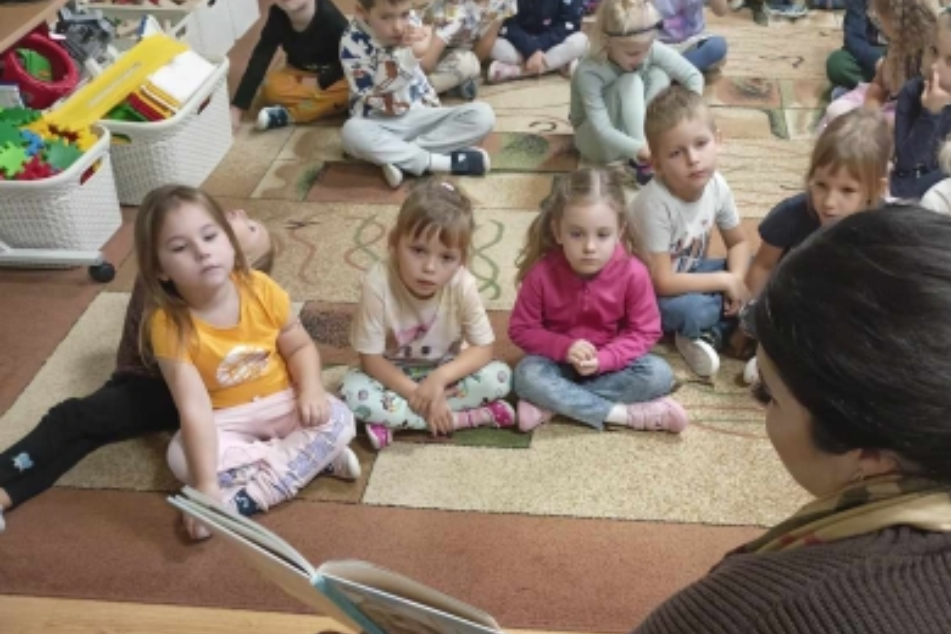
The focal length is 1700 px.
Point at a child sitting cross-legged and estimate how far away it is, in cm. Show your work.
Pixel: (232, 362)
Opposite edges: (162, 188), (288, 498)
Apparent size = √((288 - 162)² + (498 - 188)²) = 335 px
Actual size ≈ 53.9 cm
Depth = focal length · actual size / apparent size = 1700 · 53.9 / 335 = 273.5 cm
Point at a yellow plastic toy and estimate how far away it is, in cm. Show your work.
Pixel: (113, 84)
Opposite edges: (54, 128), (174, 40)
Apparent size = √((174 - 54)² + (128 - 40)²) = 149 px
Actual size ≈ 29.5 cm
Depth = focal length · actual size / apparent size = 1700 · 29.5 / 149 = 336.6 cm
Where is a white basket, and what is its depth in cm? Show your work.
Pixel: (174, 142)
Opposite edges: (118, 186), (227, 103)
Apparent size = √((227 - 118)² + (186 - 103)²) = 137 px
Actual size ≈ 28.4 cm
Depth = focal length · actual size / apparent size = 1700 · 28.4 / 137 = 352.4 cm
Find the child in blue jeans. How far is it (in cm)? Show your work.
Pixel: (688, 230)
Opposite edges: (674, 89), (708, 376)
Apparent size = √((708 - 674)² + (376 - 89)²) = 289 px
Actual size ≈ 51.8 cm
Depth = focal length · actual size / apparent size = 1700 · 51.8 / 289 = 304.7 cm
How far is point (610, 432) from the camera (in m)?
2.928
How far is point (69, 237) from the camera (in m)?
3.300
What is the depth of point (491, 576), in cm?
265.0
